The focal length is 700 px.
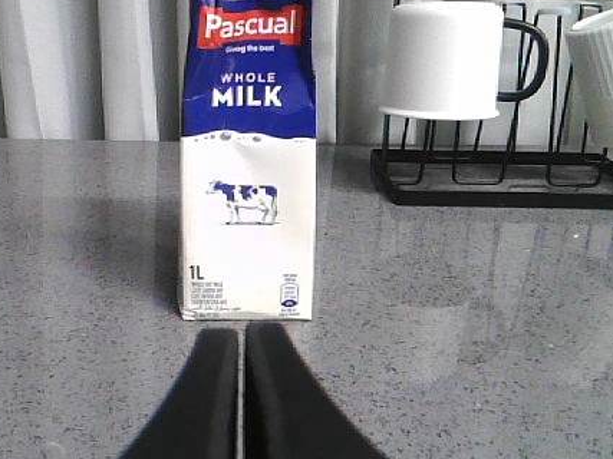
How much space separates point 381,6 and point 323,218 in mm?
296

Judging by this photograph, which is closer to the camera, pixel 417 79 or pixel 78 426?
pixel 78 426

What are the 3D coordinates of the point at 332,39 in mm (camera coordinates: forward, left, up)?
(744, -27, 202)

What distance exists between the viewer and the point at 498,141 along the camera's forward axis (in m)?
0.706

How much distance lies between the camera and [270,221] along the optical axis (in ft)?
1.262

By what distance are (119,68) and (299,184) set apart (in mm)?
433

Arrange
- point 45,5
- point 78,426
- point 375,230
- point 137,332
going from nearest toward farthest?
point 78,426
point 137,332
point 375,230
point 45,5

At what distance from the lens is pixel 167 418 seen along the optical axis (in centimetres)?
8.5

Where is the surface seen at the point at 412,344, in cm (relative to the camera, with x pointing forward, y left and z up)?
(39.1, -5.7, -6.2)

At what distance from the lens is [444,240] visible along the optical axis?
0.536 m

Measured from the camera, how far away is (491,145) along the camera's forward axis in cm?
71.5

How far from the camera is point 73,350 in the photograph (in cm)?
36.6

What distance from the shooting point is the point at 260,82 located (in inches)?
14.22

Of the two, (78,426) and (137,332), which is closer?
(78,426)

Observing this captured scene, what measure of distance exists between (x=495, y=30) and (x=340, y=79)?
0.263 metres

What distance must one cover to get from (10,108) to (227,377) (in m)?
0.738

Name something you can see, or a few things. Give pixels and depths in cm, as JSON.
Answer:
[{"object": "milk", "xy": [247, 144], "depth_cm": 36.9}]

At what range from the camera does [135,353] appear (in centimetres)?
36.6
